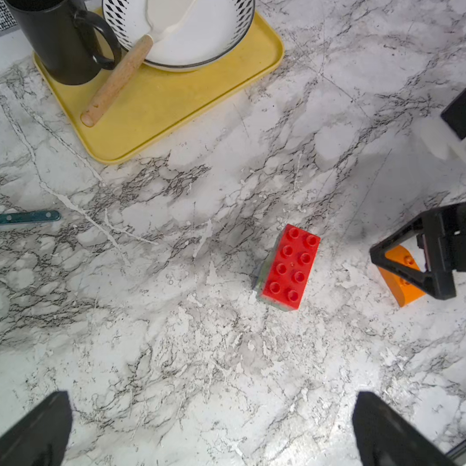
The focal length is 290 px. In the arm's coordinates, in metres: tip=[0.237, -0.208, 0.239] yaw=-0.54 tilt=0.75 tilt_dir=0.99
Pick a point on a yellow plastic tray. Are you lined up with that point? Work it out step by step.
Yellow plastic tray: pixel (163, 99)
Where the gripper would land if lowered straight down: (198, 354)
Offset right in the image ≈ -0.048 m
Offset up in the image ≈ 0.299 m
Image right, in the arm's axes = (cos(yaw), sin(yaw)) = (cos(-0.54), sin(-0.54)) = (0.858, -0.514)
Image up, in the arm's axes = (-sin(yaw), cos(yaw)) = (0.514, 0.858)
Move = offset right · image right + offset up · image up = -0.048 · (0.858, -0.514) + 0.299 · (0.514, 0.858) = (0.113, 0.281) m
Goal = tip + move = (0.237, -0.208) + (0.113, 0.281) = (0.350, 0.073) m
Distance to move = √(0.113² + 0.281²) = 0.303 m
Lined up (within 0.02 m)? 0.303 ≥ 0.02, so no
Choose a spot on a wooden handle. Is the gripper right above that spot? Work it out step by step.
Wooden handle: pixel (108, 92)
Where the gripper would land if lowered straight down: (198, 354)
Offset right in the image ≈ -0.087 m
Offset up in the image ≈ 0.225 m
Image right, in the arm's axes = (cos(yaw), sin(yaw)) = (cos(-0.54), sin(-0.54)) = (0.858, -0.514)
Image up, in the arm's axes = (-sin(yaw), cos(yaw)) = (0.514, 0.858)
Move = offset right · image right + offset up · image up = -0.087 · (0.858, -0.514) + 0.225 · (0.514, 0.858) = (0.041, 0.238) m
Goal = tip + move = (0.237, -0.208) + (0.041, 0.238) = (0.278, 0.030) m
Distance to move = √(0.041² + 0.238²) = 0.242 m
Lined up (within 0.02 m)? 0.242 ≥ 0.02, so no
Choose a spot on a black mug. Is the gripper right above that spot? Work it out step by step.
Black mug: pixel (65, 57)
Where the gripper would land if lowered straight down: (198, 354)
Offset right in the image ≈ -0.165 m
Offset up in the image ≈ 0.322 m
Image right, in the arm's axes = (cos(yaw), sin(yaw)) = (cos(-0.54), sin(-0.54)) = (0.858, -0.514)
Image up, in the arm's axes = (-sin(yaw), cos(yaw)) = (0.514, 0.858)
Move = offset right · image right + offset up · image up = -0.165 · (0.858, -0.514) + 0.322 · (0.514, 0.858) = (0.024, 0.361) m
Goal = tip + move = (0.237, -0.208) + (0.024, 0.361) = (0.261, 0.153) m
Distance to move = √(0.024² + 0.361²) = 0.362 m
Lined up (within 0.02 m)? 0.362 ≥ 0.02, so no
